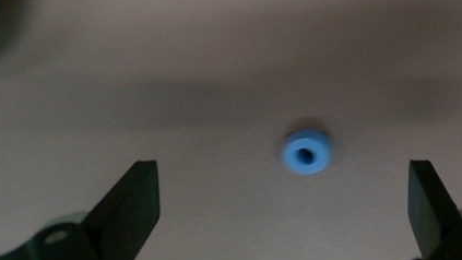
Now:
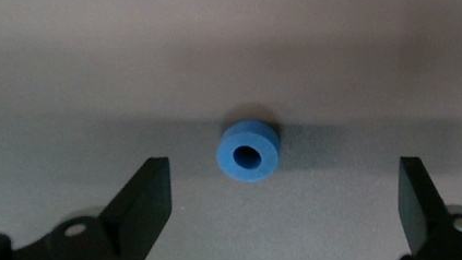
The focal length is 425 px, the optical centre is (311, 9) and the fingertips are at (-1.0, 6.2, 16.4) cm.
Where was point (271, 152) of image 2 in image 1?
[323, 152]
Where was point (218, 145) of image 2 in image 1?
[284, 148]
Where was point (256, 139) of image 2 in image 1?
[311, 143]
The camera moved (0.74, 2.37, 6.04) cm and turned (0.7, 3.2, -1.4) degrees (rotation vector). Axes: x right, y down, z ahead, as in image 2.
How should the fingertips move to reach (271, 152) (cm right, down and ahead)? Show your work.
Match in image 1: (323, 152)
Lens distortion: small
Without the rotation = (323, 152) rotated by (-0.7, -3.2, 1.4) degrees = (296, 158)
Parallax in x = 296 − 271 = 25 px
Pixels from centre = 296 − 311 = -15 px
Depth = (focal length × move right − pixels from centre × move ahead) ÷ parallax = (425 × 0.74 − (-15) × 6.04) ÷ 25 = (314.5 − (-90.6)) ÷ 25 = 405.1 ÷ 25 = 16.2 cm
Right of the camera = (x − centre x) × depth ÷ focal length = (271 − 311) × 16.2 ÷ 425 = -1.5 cm
Down from the camera = (y − centre y) × depth ÷ focal length = (152 − 9) × 16.2 ÷ 425 = 5.5 cm
Offset = (right, down, depth) − fingertips = (-1.5, 5.5, 16.2) − (-1.0, 6.2, 16.4) = (-0.5, -0.7, -0.2) cm
Would closing now pinch that exact spot? yes
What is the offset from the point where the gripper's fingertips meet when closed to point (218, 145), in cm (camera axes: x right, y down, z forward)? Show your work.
Match in image 1: (284, 148)
Lens distortion: small
Without the rotation = (284, 148) rotated by (-0.7, -3.2, 1.4) degrees = (256, 154)
Parallax in x = 256 − 218 = 38 px
Pixels from centre = 256 − 311 = -55 px
Depth = (focal length × move right − pixels from centre × move ahead) ÷ parallax = (425 × 0.74 − (-55) × 6.04) ÷ 38 = (314.5 − (-332.2)) ÷ 38 = 646.7 ÷ 38 = 17.0 cm
Right of the camera = (x − centre x) × depth ÷ focal length = (218 − 311) × 17.0 ÷ 425 = -3.7 cm
Down from the camera = (y − centre y) × depth ÷ focal length = (145 − 9) × 17.0 ÷ 425 = 5.4 cm
Offset = (right, down, depth) − fingertips = (-3.7, 5.4, 17.0) − (-1.0, 6.2, 16.4) = (-2.7, -0.8, 0.6) cm
Would closing now pinch that exact spot? maybe
